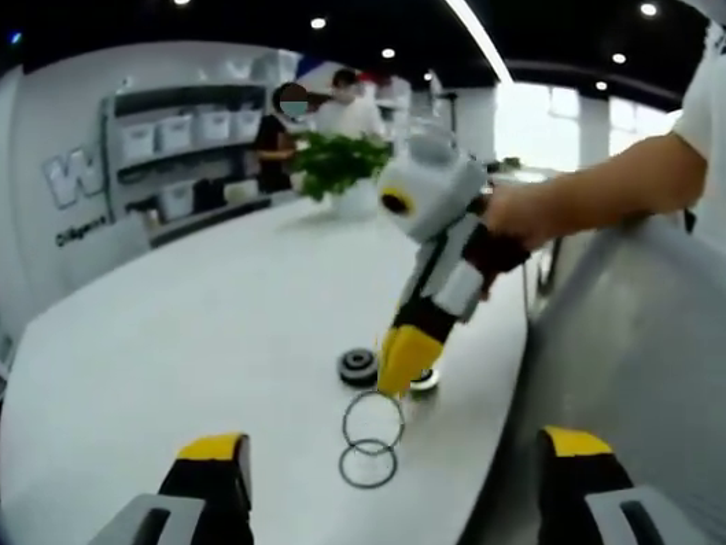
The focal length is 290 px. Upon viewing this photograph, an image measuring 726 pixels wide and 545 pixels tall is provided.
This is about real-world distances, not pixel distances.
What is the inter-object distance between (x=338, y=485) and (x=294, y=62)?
3.271 m

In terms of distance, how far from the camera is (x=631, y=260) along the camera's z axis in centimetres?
19.2

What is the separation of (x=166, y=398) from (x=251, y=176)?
2.984 meters

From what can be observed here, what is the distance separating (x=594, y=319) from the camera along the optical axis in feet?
0.733

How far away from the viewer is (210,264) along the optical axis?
0.655 metres

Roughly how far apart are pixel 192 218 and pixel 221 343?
2.044 m

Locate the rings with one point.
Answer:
[373,420]

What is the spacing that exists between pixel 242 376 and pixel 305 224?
697 mm

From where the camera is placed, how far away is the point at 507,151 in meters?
4.248

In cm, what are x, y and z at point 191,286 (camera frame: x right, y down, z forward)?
(-36.1, 2.0, 53.8)

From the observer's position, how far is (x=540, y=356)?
28.9 cm

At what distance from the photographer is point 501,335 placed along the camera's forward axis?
1.034 ft

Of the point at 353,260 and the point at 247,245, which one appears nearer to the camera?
the point at 353,260

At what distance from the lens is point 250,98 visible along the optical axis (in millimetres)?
2295

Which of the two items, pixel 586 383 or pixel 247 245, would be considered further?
pixel 247 245

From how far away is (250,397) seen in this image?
0.837 ft

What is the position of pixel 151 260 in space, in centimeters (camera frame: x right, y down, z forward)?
(-71.5, -6.0, 79.9)

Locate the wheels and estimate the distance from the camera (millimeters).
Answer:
(360, 367), 261 millimeters

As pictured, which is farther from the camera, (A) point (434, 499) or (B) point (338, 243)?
(B) point (338, 243)
